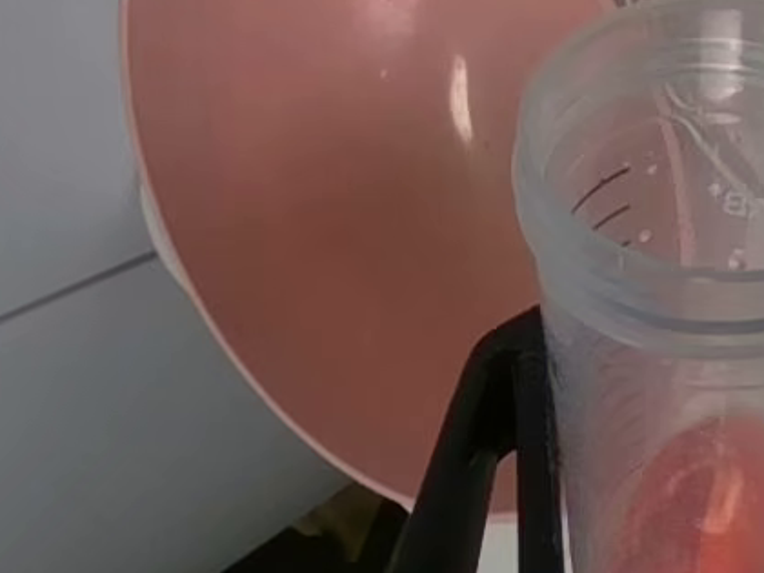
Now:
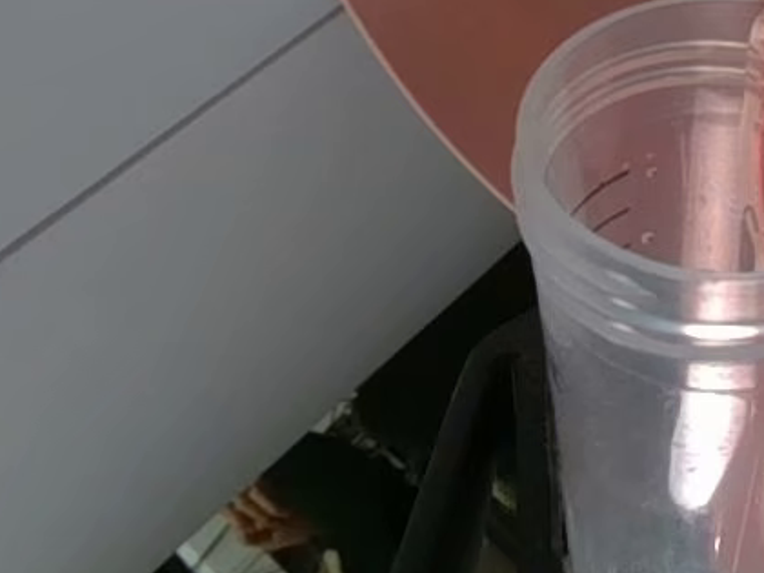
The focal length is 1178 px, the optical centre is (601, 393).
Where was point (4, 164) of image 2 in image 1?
out of view
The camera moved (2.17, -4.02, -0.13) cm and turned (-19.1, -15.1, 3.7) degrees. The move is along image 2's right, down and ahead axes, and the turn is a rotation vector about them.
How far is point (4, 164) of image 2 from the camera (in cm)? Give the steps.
Same point in image 1: out of view, so can't triangulate
Depth by eye ≈ 34.0 cm
